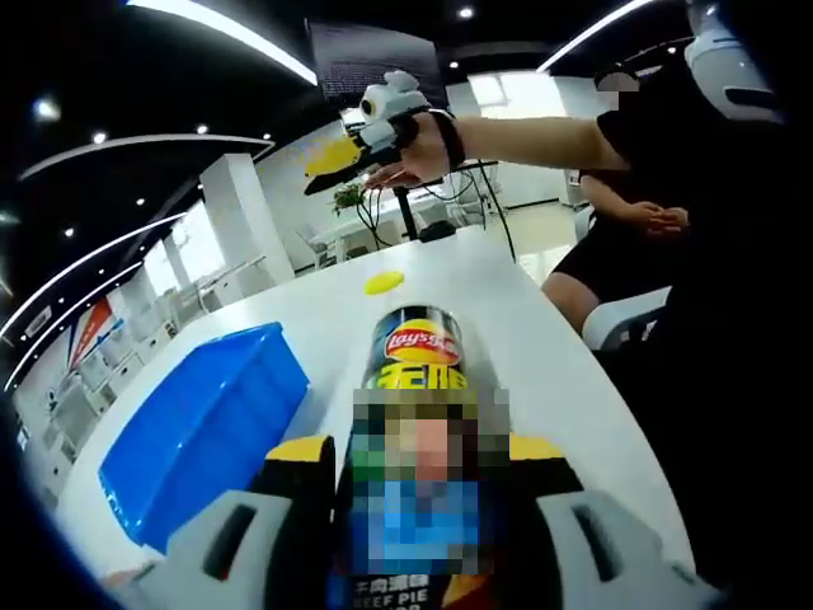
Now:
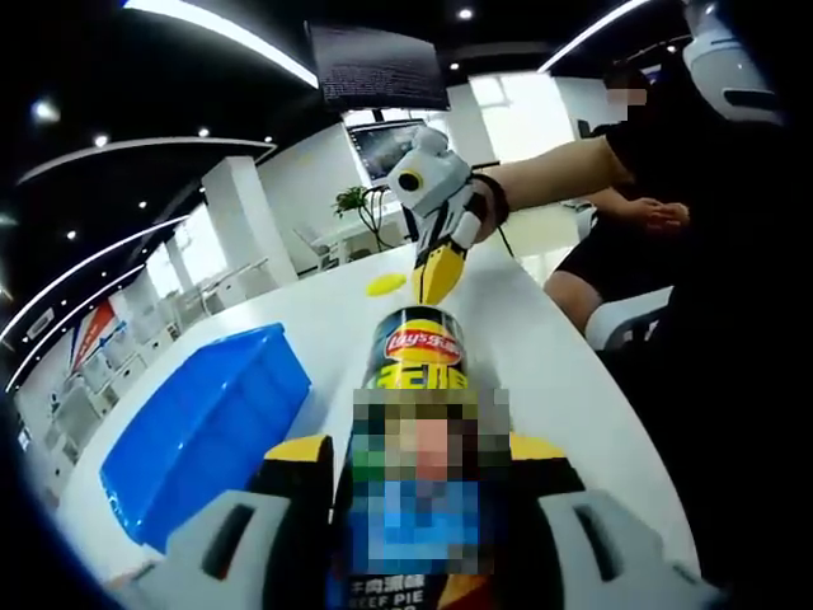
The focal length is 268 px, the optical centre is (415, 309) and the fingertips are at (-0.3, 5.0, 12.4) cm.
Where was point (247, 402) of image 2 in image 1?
[245, 401]
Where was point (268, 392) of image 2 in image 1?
[267, 391]
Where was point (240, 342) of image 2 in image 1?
[238, 341]
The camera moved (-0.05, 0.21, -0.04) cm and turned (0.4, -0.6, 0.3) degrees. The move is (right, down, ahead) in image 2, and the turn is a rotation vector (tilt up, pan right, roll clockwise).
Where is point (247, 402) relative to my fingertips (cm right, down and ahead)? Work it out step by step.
Same point in image 1: (245, 401)
Lens distortion: too large to triangulate
Depth by eye ≈ 16.7 cm
Right of the camera ≈ -12.9 cm
Down from the camera ≈ 7.1 cm
Offset = (right, down, depth) - fingertips = (-12.9, 7.1, 16.7) - (-0.3, 5.0, 12.4) = (-12.6, 2.1, 4.3) cm
Between the fingers? no
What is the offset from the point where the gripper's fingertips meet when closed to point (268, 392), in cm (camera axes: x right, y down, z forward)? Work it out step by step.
Same point in image 1: (267, 391)
Lens distortion: too large to triangulate
Depth by eye ≈ 19.5 cm
Right of the camera ≈ -12.5 cm
Down from the camera ≈ 7.0 cm
Offset = (right, down, depth) - fingertips = (-12.5, 7.0, 19.5) - (-0.3, 5.0, 12.4) = (-12.2, 2.0, 7.1) cm
Between the fingers? no
